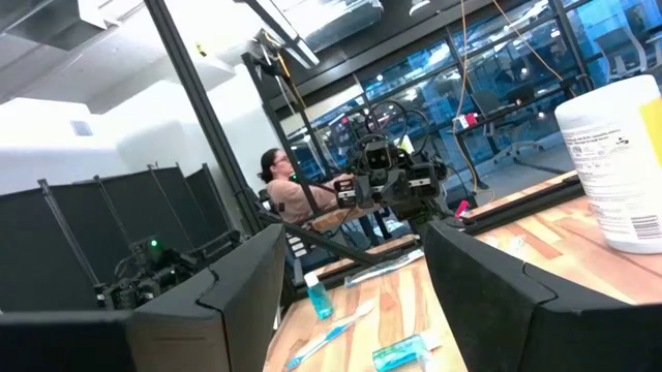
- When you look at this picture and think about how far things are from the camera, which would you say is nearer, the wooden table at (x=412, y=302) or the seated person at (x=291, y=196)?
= wooden table
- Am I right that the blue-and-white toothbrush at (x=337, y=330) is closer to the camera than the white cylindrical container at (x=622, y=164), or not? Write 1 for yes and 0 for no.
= 0
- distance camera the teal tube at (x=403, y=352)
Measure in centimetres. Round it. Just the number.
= 44
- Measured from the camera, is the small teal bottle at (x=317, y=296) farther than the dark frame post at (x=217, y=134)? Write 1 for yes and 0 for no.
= 0
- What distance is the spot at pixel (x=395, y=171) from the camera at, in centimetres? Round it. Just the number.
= 61
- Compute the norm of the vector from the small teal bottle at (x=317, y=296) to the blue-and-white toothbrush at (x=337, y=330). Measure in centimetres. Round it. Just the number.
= 9
